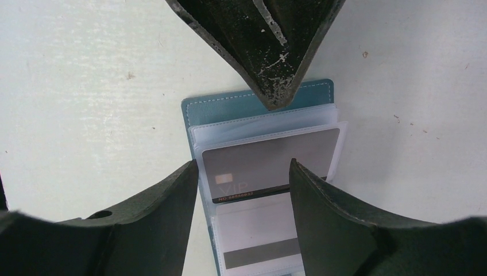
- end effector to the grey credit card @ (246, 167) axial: 1.0 cm
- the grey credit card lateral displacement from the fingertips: right 0.2 cm
